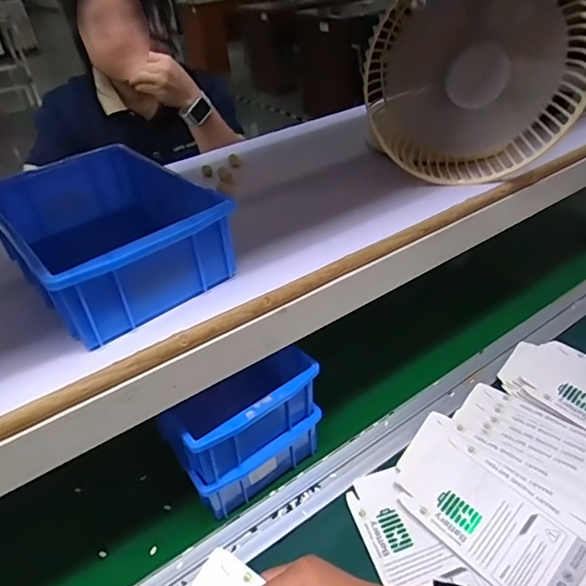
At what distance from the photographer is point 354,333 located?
138.1 centimetres

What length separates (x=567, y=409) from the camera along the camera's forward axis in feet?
1.629

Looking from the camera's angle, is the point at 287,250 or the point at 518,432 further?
the point at 287,250

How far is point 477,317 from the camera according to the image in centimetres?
119.6

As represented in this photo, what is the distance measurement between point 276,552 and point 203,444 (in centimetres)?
13.8

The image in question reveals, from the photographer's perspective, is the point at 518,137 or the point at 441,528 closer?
the point at 441,528

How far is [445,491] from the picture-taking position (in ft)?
1.452

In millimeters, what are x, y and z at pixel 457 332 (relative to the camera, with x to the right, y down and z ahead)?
(427, 102, 1249)

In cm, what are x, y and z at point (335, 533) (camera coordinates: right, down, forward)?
(3.8, 21.4, 43.9)

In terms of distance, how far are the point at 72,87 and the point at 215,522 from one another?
2.695 ft

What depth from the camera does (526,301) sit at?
41.81 inches

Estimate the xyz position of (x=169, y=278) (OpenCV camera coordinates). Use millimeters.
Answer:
(-85, -10, 337)

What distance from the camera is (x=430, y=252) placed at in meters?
1.022

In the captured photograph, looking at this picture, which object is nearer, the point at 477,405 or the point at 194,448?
the point at 194,448

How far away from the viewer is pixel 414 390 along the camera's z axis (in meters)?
1.356

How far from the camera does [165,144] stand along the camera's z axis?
1.015 meters

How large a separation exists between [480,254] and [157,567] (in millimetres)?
898

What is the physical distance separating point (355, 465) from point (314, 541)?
0.084 meters

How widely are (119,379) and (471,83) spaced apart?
37.2cm

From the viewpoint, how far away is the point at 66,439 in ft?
1.065

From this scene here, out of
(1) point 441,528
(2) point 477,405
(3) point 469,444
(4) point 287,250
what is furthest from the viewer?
(4) point 287,250

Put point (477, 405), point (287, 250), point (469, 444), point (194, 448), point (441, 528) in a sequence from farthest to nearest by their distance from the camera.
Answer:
point (287, 250)
point (477, 405)
point (469, 444)
point (441, 528)
point (194, 448)

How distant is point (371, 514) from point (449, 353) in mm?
905
